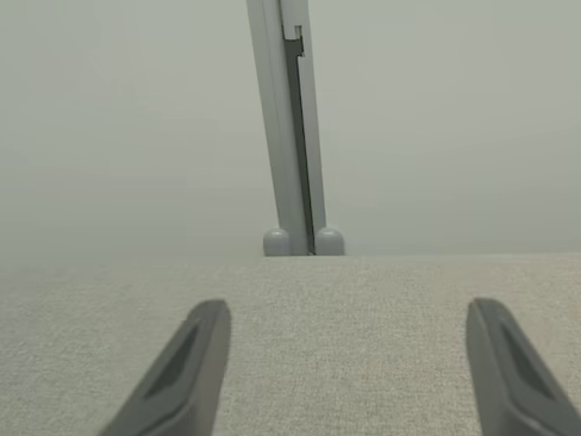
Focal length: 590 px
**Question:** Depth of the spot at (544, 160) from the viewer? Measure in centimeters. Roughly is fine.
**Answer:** 71 centimeters

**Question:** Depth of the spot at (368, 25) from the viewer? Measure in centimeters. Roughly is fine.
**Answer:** 69 centimeters

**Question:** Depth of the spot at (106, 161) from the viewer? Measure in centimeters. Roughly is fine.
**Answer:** 82 centimeters

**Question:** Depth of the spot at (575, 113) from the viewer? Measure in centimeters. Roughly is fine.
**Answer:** 68 centimeters

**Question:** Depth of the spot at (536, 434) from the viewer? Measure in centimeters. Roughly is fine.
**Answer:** 7 centimeters

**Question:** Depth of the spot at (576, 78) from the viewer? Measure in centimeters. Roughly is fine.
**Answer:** 67 centimeters

